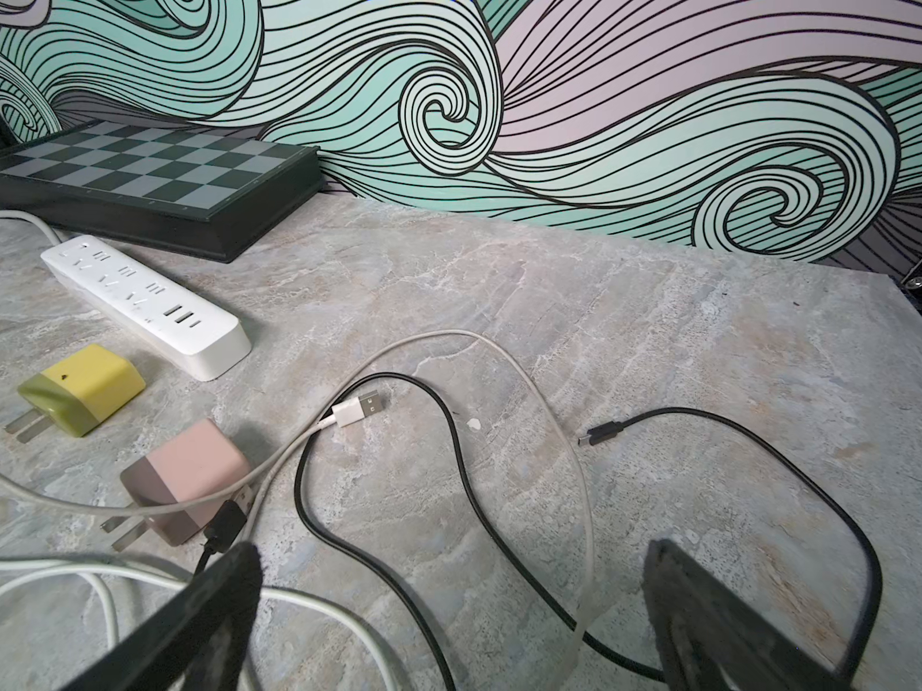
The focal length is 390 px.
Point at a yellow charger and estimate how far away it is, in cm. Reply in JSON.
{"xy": [74, 394], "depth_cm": 22.9}
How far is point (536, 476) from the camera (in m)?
0.215
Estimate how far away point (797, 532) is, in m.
0.193
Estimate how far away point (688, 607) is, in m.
0.078
